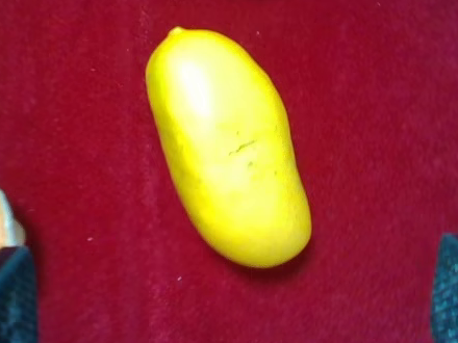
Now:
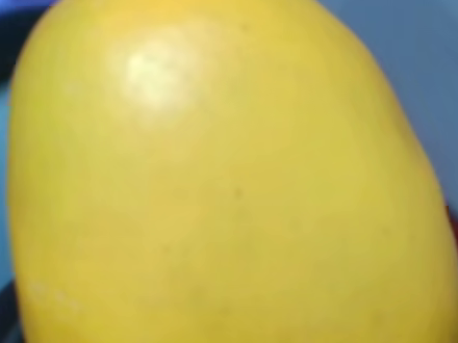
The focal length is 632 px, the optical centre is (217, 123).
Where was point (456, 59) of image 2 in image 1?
out of view
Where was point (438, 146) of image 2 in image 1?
out of view
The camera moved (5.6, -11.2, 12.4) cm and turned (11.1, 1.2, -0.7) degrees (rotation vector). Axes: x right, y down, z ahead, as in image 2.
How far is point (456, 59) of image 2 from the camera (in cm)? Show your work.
In image 1: out of view, so can't triangulate
Depth: about 26.2 cm
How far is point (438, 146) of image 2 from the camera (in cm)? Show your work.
In image 1: out of view, so can't triangulate
Depth: about 26.7 cm
